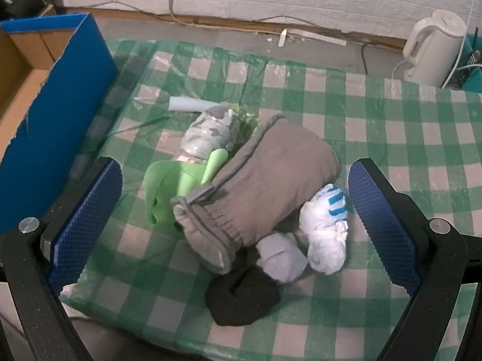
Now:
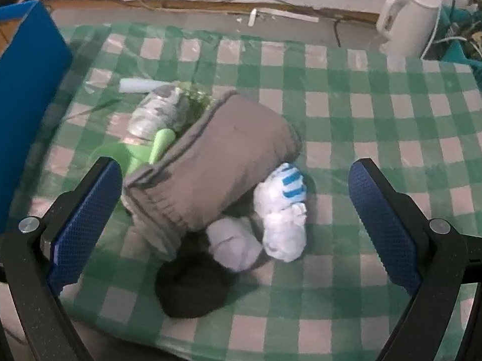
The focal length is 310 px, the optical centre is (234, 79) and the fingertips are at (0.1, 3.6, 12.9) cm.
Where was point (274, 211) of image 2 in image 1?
[319, 228]
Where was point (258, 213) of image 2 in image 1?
[304, 230]
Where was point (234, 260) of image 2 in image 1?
[282, 273]
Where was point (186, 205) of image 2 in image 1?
[243, 221]
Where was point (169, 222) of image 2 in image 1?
[228, 237]
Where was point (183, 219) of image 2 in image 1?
[240, 234]
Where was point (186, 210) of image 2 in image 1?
[243, 227]
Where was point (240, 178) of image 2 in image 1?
[292, 197]
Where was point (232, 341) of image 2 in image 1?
[276, 347]
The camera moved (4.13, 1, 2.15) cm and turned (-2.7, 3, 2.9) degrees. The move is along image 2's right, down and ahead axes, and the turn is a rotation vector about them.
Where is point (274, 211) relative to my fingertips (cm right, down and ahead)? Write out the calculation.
Match in image 1: (319, 228)
Lens distortion: too large to triangulate
Estimated depth ≈ 26.9 cm
Right of the camera ≈ 3.7 cm
Down from the camera ≈ 12.4 cm
Offset = (right, down, depth) − fingertips = (3.7, 12.4, 26.9) − (0.1, 3.6, 12.9) = (3.6, 8.8, 14.0) cm
Is that point where the fingertips would close? no
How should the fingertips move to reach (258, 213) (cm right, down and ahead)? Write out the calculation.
Match in image 1: (304, 230)
Lens distortion: too large to triangulate
Estimated depth ≈ 28.1 cm
Right of the camera ≈ 2.4 cm
Down from the camera ≈ 13.1 cm
Offset = (right, down, depth) − fingertips = (2.4, 13.1, 28.1) − (0.1, 3.6, 12.9) = (2.3, 9.5, 15.2) cm
Is that point where the fingertips would close? no
